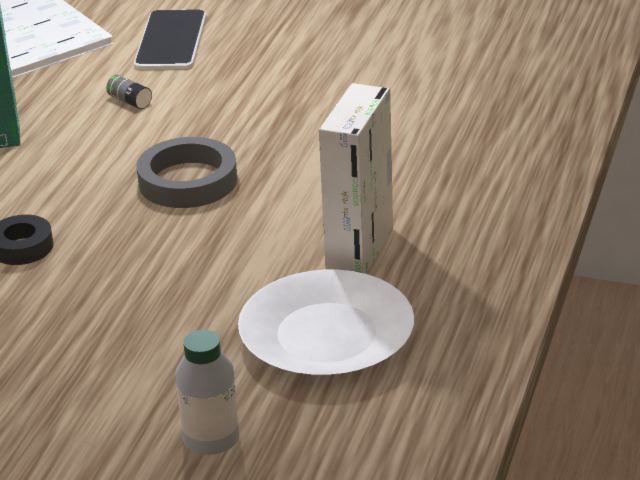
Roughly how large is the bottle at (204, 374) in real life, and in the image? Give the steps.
True span ~ 11.0 cm
Endpoints: (200, 330), (212, 454)
Span in pixels = sqrt((212 - 200)**2 + (454 - 330)**2) = 125 px
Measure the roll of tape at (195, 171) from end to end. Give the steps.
True span ~ 10.2 cm
Endpoints: (138, 177), (236, 167)
Span in pixels = sqrt((236 - 138)**2 + (177 - 167)**2) = 99 px
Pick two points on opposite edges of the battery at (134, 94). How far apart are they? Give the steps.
True span ~ 5.5 cm
Endpoints: (108, 82), (150, 101)
Span in pixels = sqrt((150 - 108)**2 + (101 - 82)**2) = 46 px
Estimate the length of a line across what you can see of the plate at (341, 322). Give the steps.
True span ~ 16.0 cm
Endpoints: (238, 322), (413, 322)
Span in pixels = 413 - 238 = 175 px
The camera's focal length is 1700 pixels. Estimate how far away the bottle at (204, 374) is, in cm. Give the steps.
Distance from the camera = focal length * true span / span in pixels = 1700 * 11.0 / 125 = 149.6 cm
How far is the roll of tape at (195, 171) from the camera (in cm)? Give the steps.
Distance from the camera = focal length * true span / span in pixels = 1700 * 10.2 / 99 = 175.2 cm
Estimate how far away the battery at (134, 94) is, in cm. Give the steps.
Distance from the camera = focal length * true span / span in pixels = 1700 * 5.5 / 46 = 203.3 cm
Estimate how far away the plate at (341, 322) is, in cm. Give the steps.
Distance from the camera = focal length * true span / span in pixels = 1700 * 16.0 / 175 = 155.4 cm
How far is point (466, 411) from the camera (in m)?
1.473
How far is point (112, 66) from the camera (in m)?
2.031
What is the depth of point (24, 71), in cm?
202.5
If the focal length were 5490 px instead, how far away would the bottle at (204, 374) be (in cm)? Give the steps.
Distance from the camera = focal length * true span / span in pixels = 5490 * 11.0 / 125 = 483.1 cm
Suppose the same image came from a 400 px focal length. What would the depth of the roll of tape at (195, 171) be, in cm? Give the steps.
Distance from the camera = focal length * true span / span in pixels = 400 * 10.2 / 99 = 41.2 cm
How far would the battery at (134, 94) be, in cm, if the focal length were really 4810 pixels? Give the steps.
Distance from the camera = focal length * true span / span in pixels = 4810 * 5.5 / 46 = 575.1 cm
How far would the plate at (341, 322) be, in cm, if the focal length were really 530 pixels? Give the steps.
Distance from the camera = focal length * true span / span in pixels = 530 * 16.0 / 175 = 48.5 cm
